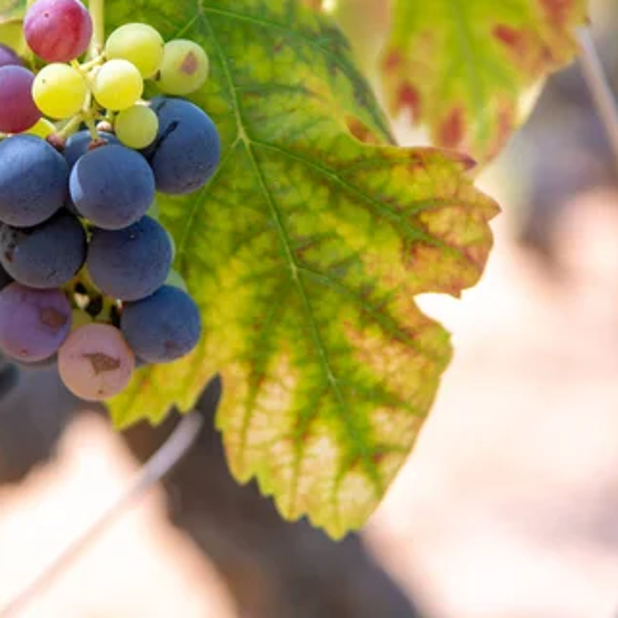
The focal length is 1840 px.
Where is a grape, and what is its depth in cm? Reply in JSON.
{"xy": [182, 147], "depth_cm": 30.5}
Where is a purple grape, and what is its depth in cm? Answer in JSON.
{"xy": [31, 321], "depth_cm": 31.0}
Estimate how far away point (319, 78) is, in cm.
34.8
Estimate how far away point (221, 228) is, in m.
0.345
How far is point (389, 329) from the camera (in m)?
0.339
